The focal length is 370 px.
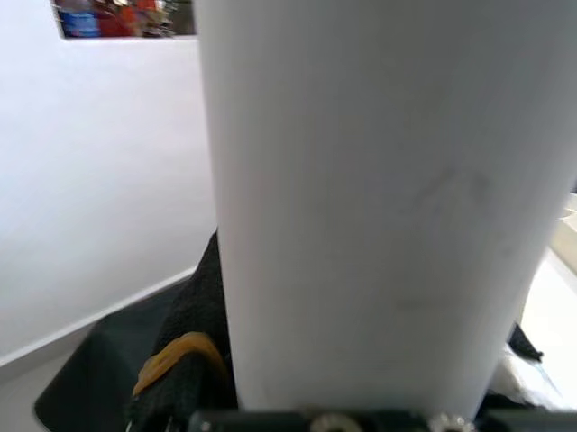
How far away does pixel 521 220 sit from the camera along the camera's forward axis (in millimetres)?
53

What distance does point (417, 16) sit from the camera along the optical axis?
0.042 metres

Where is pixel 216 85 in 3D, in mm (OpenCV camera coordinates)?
(-10, -19, 53)

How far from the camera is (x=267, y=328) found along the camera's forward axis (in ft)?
0.213

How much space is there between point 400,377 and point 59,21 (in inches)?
36.85

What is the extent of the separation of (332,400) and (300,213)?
0.038m

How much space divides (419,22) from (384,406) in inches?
2.49

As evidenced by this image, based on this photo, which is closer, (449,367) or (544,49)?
(544,49)

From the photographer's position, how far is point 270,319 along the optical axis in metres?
0.064

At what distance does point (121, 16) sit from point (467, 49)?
0.973m

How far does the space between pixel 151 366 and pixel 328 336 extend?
3.6 cm

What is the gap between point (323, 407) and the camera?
0.068 m

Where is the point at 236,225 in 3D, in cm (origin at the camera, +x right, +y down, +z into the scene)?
(-0.8, 0.2, 6.1)

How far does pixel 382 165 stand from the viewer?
0.048 metres

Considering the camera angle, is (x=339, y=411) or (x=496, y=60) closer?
(x=496, y=60)

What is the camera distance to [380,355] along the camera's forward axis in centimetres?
6.2

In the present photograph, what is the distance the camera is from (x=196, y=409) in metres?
0.065

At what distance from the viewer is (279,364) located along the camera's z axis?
6.7 cm

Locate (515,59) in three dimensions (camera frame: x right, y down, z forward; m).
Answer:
(0.028, -0.019, 0.045)
